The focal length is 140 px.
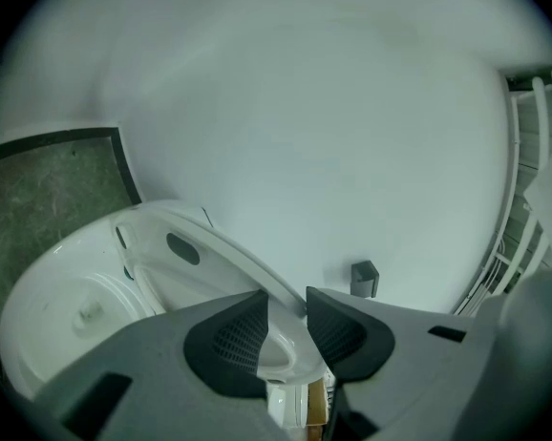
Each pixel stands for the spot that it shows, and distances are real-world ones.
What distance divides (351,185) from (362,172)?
0.204ft

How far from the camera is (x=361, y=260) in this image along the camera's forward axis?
0.61 m

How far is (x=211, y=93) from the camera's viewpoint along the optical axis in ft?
1.26

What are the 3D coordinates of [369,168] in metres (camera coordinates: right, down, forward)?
(0.332, -0.188, 0.445)

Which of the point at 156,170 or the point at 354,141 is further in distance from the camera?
the point at 156,170

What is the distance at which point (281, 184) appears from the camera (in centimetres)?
50.5

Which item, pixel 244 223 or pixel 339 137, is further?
pixel 244 223

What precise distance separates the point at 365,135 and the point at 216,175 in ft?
1.81

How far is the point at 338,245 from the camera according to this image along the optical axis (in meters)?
0.59

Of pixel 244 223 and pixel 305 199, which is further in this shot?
pixel 244 223

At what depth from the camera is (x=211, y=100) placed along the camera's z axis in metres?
0.40

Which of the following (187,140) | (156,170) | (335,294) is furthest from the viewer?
(156,170)

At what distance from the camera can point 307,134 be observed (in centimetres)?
42.5

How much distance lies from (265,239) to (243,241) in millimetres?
98

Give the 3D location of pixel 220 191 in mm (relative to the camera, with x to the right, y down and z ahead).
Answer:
(-215, -112, 535)

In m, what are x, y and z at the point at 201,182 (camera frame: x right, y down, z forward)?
(-0.295, -0.147, 0.528)

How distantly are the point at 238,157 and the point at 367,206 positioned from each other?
51.7cm

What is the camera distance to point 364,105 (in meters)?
0.36

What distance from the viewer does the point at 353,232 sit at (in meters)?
0.56

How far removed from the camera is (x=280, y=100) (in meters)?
0.39

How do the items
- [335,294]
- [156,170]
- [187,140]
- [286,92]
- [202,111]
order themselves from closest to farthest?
[335,294], [286,92], [202,111], [187,140], [156,170]

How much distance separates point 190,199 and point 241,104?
41.7 cm

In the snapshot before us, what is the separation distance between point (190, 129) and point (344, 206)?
647 millimetres
